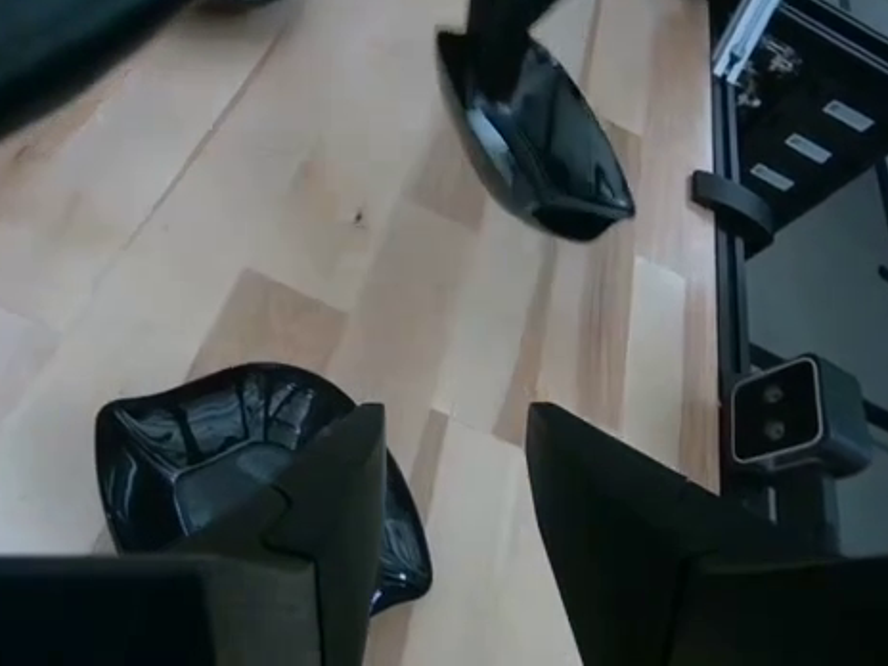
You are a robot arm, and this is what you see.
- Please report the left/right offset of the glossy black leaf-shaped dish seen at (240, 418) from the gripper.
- Left: 6.4 cm
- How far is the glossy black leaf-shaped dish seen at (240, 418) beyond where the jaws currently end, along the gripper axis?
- Around 8.5 cm
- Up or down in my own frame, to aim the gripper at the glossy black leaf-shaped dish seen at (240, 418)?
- Down
